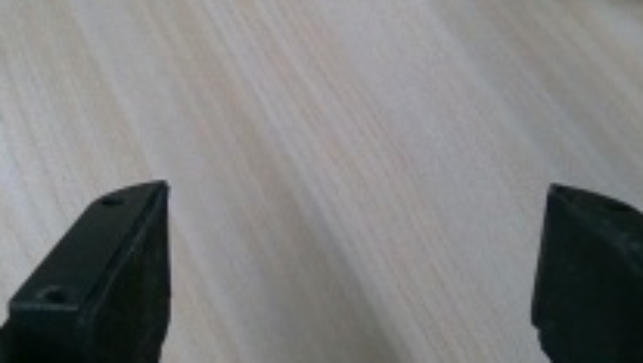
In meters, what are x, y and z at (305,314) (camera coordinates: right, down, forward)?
(-0.004, 0.031, 0.154)

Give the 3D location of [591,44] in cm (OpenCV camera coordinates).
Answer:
(6.8, -3.5, 17.4)

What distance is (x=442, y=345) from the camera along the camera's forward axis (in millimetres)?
153

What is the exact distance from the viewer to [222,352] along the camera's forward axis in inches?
5.99

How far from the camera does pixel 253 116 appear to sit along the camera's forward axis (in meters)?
0.168

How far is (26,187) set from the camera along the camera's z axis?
16.3 centimetres

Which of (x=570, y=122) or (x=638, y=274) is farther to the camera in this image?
(x=570, y=122)

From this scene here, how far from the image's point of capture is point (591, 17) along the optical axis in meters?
0.176

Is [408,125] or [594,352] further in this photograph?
[408,125]

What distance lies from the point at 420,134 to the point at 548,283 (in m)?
0.072

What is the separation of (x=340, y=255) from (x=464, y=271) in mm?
29

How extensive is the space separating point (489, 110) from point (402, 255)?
43mm

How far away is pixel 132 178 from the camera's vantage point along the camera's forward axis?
0.163 metres

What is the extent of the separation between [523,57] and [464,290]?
0.202ft

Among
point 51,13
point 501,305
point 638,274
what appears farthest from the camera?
point 51,13

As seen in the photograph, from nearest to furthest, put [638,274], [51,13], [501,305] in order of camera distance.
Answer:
[638,274] < [501,305] < [51,13]

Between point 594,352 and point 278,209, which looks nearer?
point 594,352

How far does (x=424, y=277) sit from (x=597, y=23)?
0.081 metres

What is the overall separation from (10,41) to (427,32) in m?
0.109

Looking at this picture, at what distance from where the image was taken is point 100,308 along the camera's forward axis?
0.225ft

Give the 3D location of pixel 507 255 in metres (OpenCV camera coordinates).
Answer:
(0.043, 0.017, 0.159)

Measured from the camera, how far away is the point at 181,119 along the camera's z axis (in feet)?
0.551

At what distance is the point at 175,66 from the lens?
17.2 cm
